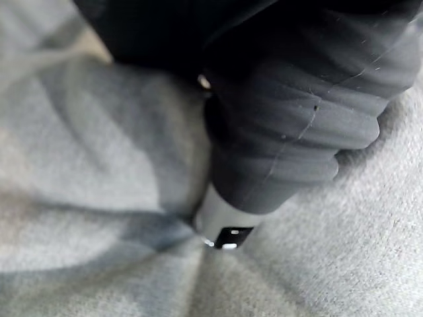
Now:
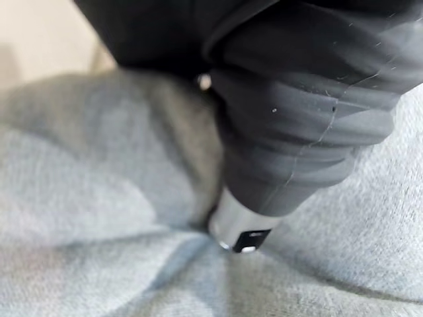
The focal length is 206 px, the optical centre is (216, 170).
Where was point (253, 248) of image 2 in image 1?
[234, 246]
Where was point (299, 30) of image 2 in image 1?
on the gripper
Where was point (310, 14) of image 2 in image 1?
on the gripper
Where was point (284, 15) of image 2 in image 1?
on the gripper
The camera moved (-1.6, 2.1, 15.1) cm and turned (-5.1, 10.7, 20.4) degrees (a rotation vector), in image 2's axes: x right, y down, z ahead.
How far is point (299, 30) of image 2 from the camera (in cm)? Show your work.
In image 1: it moves with the camera, so can't triangulate
Estimated depth ~ 6.0 cm
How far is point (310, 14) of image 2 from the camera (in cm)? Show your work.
In image 1: it moves with the camera, so can't triangulate
Estimated depth ~ 5.7 cm
